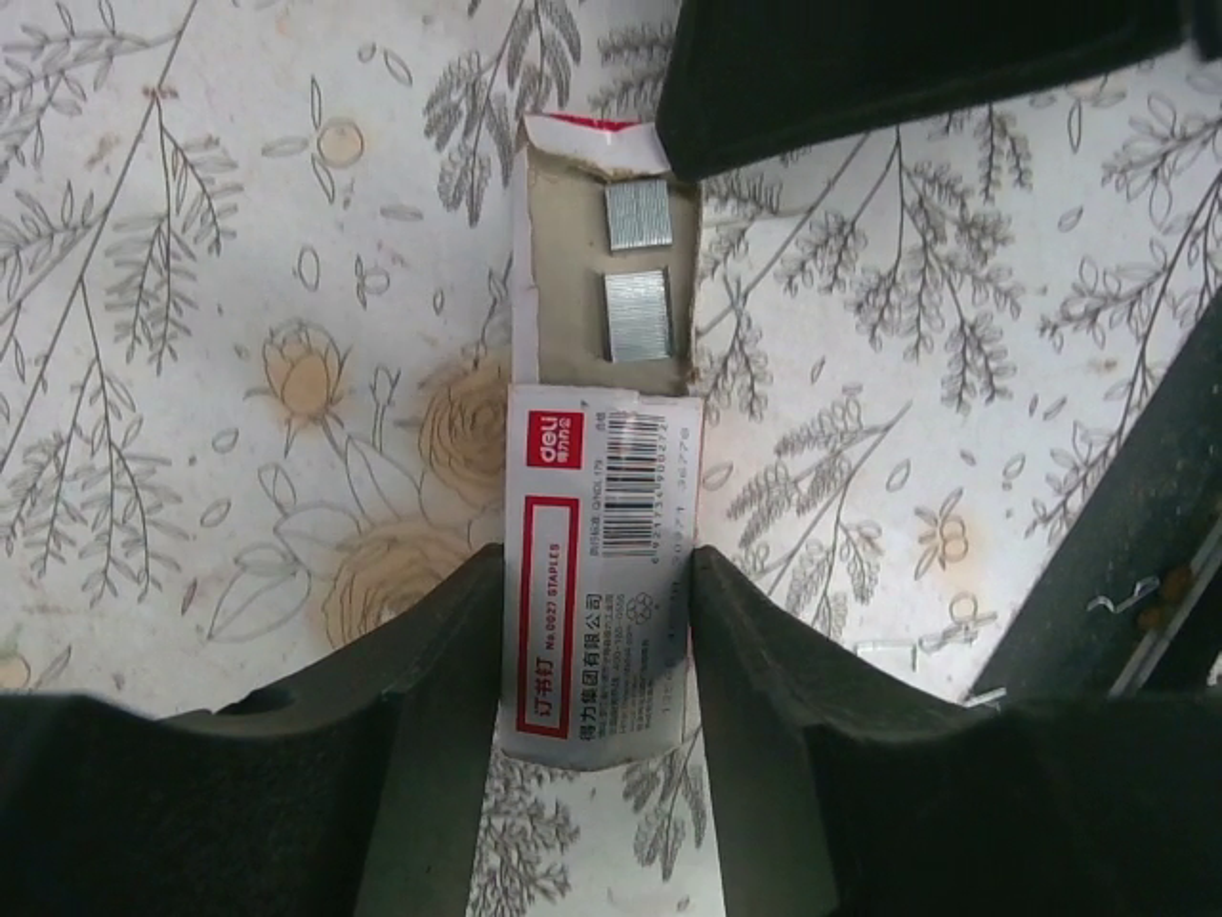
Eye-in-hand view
The staple box appears at a camera distance of 130 mm.
The breadth of the staple box is about 35 mm.
The object referred to as the staple box is roughly 118 mm long.
